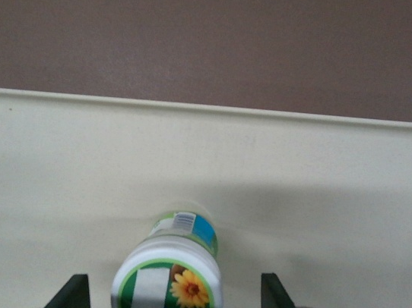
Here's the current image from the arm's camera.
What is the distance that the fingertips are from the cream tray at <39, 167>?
Roughly 14.4cm
